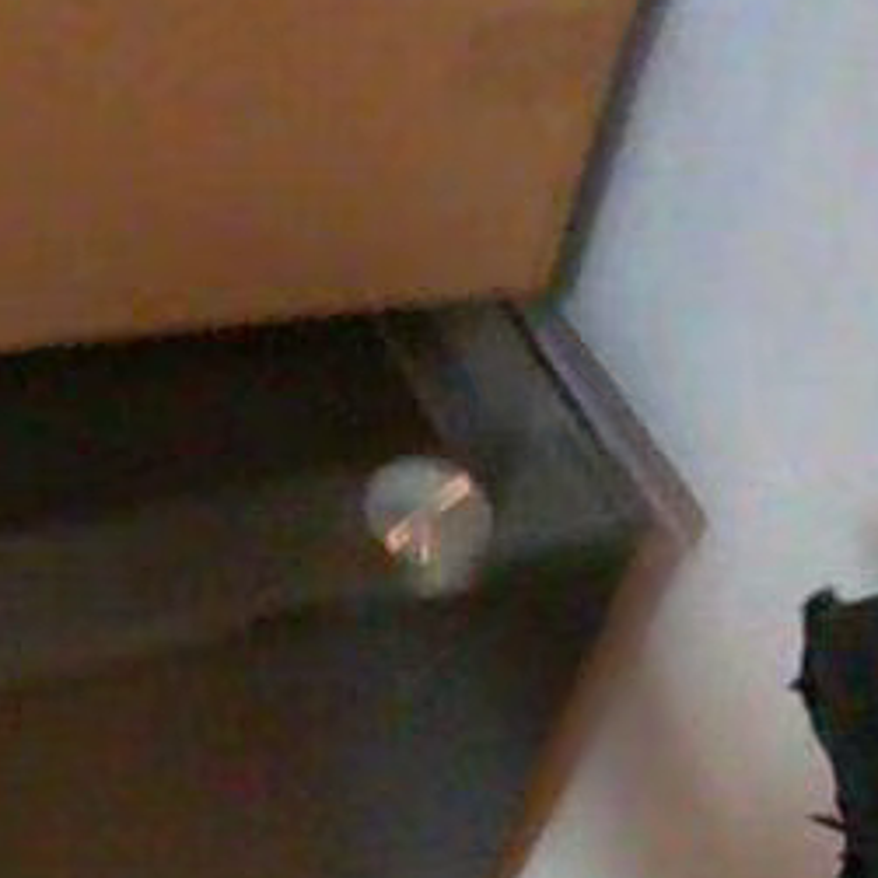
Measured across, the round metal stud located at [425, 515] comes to 1.1 inches.
